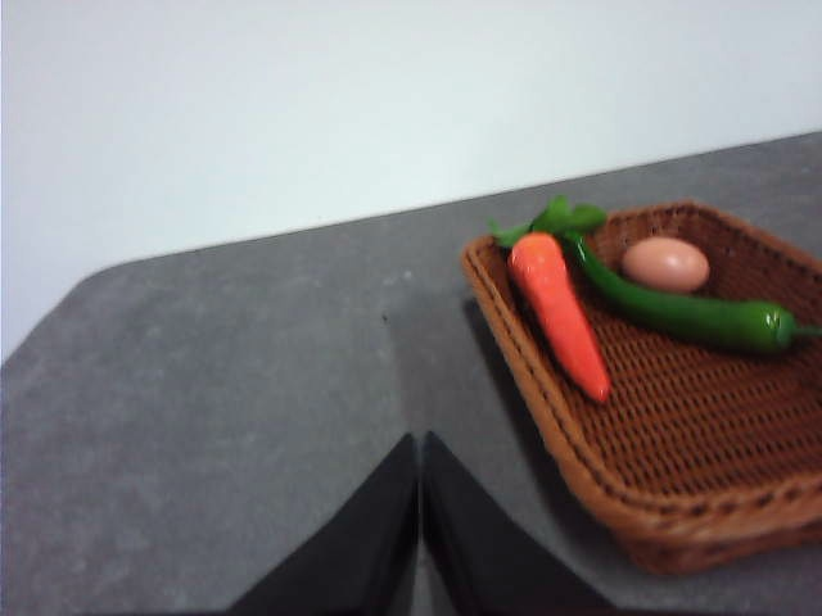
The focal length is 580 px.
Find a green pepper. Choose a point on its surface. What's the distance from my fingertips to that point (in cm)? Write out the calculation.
Where the fingertips would meet: pixel (425, 448), depth ≈ 12.3 cm
Green pepper: pixel (754, 326), depth ≈ 33.3 cm
Ahead = object depth - fingertip depth = 33.3 - 12.3 = 21.0 cm
Right of the fingertips ≈ 18.9 cm
Down from the fingertips ≈ -1.9 cm
Straight-line distance = √(ahead² + right² + down²) = √(21.0² + 18.9² + (-1.9)²) = 28.3 cm
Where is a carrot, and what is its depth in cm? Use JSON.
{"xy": [534, 262], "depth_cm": 40.1}
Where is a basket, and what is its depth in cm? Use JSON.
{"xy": [698, 461], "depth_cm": 29.1}
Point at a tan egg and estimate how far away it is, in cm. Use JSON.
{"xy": [665, 263], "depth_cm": 40.7}
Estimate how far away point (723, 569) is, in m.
0.249
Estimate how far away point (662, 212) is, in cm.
45.3
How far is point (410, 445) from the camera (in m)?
0.117
